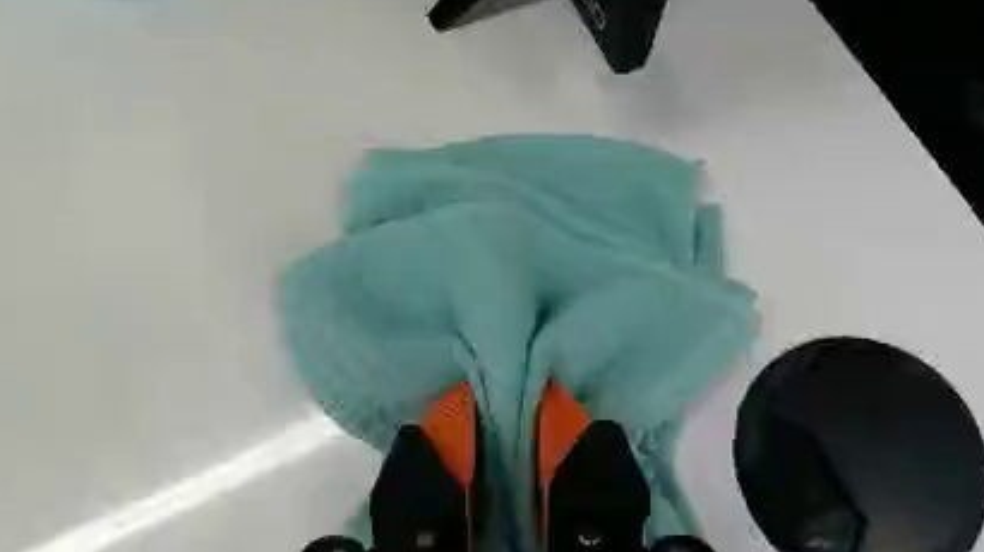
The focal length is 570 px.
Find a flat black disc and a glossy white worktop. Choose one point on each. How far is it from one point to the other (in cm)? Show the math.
Flat black disc: at (860, 466), depth: about 20.1 cm
Glossy white worktop: at (68, 289), depth: about 22.8 cm
Difference in the image plane: about 30.7 cm
Depth difference = 22.8 - 20.1 = 2.7 cm
Straight-line distance = sqrt(difference in the image plane^2 + depth difference^2) = sqrt(30.7^2 + 2.7^2) = 30.8 cm
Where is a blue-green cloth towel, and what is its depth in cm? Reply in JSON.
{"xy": [512, 226], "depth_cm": 18.7}
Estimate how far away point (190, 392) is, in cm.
21.6
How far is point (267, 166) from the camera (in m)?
0.239
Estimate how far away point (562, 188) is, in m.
0.209
